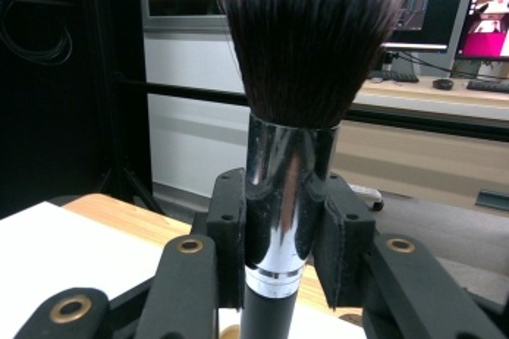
Can the hand, opened 4.2 cm, get around the silver ferrule at (291, 150)? Write 1 for yes and 0 for no. -> 1
